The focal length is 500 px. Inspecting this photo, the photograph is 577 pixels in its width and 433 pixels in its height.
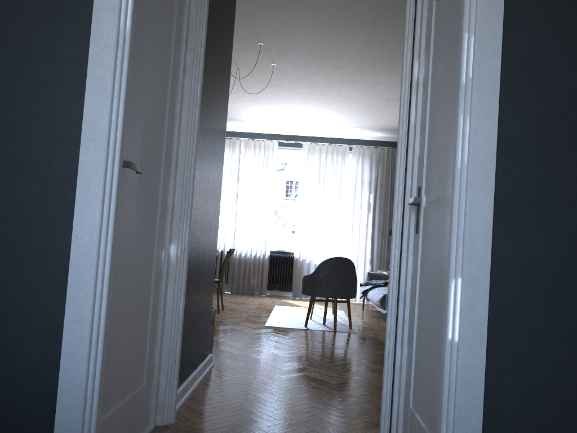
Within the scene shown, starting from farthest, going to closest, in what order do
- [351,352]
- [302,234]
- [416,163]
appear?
1. [302,234]
2. [351,352]
3. [416,163]

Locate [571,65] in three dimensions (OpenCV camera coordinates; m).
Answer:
(0.81, -0.45, 1.42)

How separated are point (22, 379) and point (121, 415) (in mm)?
546

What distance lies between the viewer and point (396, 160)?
2383mm

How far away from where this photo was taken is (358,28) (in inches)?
188

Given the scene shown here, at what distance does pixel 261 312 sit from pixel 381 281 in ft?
6.22

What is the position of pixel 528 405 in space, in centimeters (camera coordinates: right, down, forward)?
(66, 50, 138)

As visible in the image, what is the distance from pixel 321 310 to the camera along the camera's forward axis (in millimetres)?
7241

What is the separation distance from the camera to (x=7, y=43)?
1.48 m

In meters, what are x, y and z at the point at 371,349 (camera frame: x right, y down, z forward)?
(0.76, 1.14, 4.55)

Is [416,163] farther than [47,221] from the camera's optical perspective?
Yes

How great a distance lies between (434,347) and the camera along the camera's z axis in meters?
1.82

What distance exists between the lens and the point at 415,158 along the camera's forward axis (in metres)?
2.28

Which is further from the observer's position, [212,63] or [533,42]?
[212,63]

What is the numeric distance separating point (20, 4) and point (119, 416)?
4.70 ft

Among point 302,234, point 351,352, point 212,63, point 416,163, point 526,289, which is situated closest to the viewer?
point 526,289

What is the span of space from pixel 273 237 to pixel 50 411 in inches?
302

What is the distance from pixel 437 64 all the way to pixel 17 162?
1613mm

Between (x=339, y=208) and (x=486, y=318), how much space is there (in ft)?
24.7

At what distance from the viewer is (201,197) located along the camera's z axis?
2913 mm

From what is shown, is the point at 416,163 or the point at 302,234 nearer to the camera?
the point at 416,163

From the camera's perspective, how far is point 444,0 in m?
2.03

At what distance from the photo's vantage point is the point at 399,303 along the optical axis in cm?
230
